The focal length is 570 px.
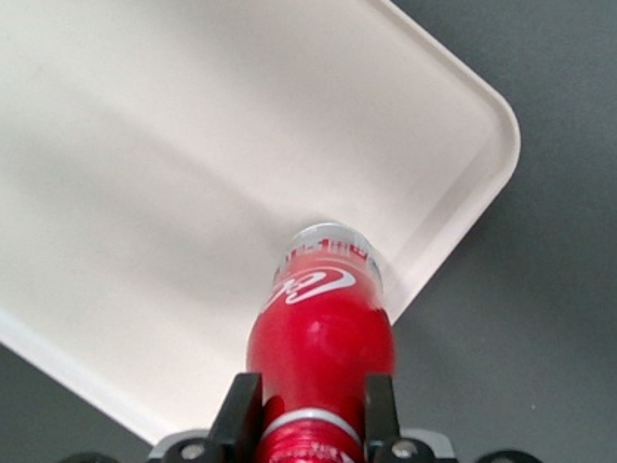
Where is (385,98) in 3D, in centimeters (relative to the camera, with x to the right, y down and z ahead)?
(4.0, -7.0, 29.4)

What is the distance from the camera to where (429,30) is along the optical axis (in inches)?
11.42

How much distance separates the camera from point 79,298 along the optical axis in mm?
308

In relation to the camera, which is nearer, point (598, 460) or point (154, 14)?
point (154, 14)

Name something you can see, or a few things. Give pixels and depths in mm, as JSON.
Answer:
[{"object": "tray", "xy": [85, 120], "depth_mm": 294}]

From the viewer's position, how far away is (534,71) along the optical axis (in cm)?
29.4

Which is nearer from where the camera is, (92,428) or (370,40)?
(370,40)

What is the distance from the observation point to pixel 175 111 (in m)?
0.294

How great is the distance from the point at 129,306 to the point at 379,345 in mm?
174

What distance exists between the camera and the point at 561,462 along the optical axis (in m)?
0.330

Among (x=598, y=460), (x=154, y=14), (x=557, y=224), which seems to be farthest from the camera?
(x=598, y=460)

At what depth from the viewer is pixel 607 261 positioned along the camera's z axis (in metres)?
0.311

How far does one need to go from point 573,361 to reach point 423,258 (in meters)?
0.109

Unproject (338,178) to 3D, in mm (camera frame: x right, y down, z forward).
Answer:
(16, -28, 300)

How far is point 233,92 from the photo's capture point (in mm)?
293

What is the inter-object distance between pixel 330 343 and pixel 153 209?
0.165 meters

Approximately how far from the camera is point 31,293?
1.009 ft

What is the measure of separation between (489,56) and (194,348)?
221mm
